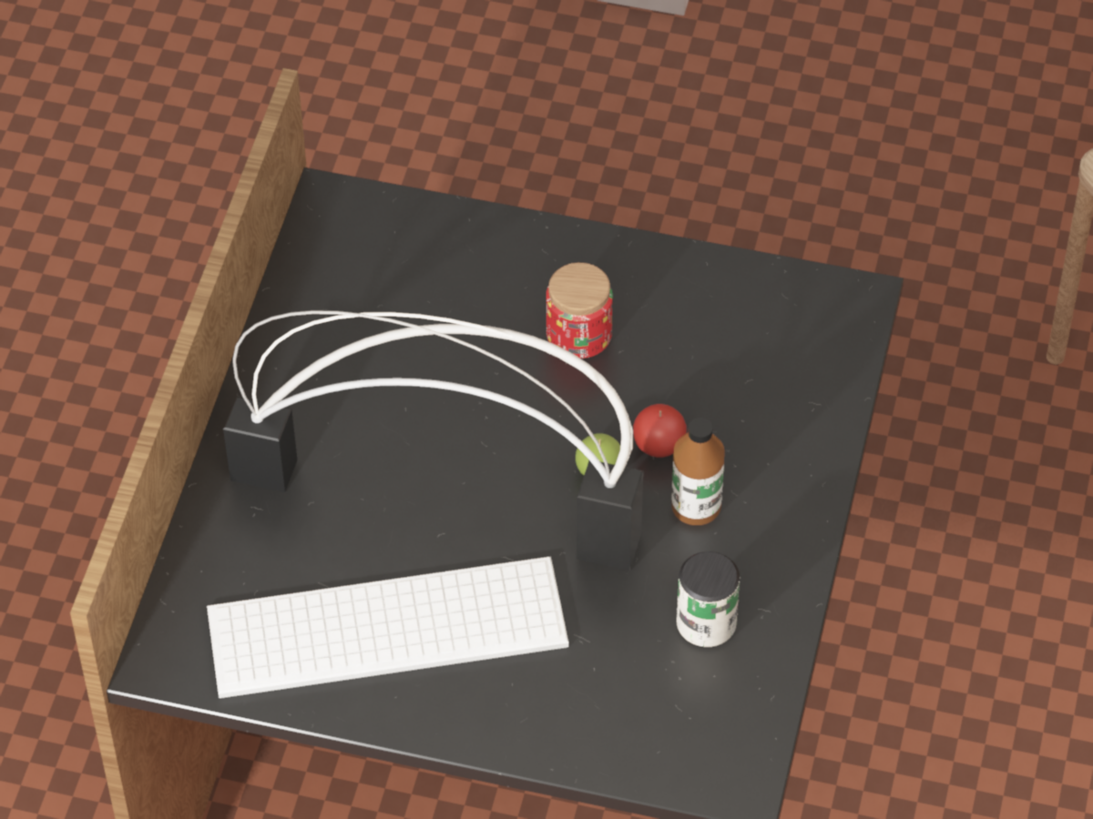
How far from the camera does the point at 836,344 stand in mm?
4443

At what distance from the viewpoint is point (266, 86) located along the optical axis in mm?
5606

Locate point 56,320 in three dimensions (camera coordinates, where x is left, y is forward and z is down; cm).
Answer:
(77.5, 531.4, -14.0)

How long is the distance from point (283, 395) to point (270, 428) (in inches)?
1.89

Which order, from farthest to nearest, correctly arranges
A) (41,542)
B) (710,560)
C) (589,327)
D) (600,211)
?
(600,211), (41,542), (589,327), (710,560)

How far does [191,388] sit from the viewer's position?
425.9 cm

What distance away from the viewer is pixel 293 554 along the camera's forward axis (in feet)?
13.938

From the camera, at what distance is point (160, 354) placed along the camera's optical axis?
5273mm

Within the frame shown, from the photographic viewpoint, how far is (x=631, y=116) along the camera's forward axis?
5.562m

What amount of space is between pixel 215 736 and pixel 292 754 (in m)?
0.134

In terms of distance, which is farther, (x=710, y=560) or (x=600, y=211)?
(x=600, y=211)

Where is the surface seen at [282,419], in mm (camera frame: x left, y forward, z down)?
(332, 4231, 12)

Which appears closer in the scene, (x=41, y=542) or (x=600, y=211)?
(x=41, y=542)

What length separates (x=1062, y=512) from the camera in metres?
5.085

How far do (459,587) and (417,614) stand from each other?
0.064m

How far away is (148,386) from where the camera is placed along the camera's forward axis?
5236 millimetres

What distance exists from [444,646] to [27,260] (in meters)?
1.523

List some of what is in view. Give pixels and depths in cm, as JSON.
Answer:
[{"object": "keyboard", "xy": [386, 627], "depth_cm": 416.6}, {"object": "jar", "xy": [579, 309], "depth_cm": 434.7}]
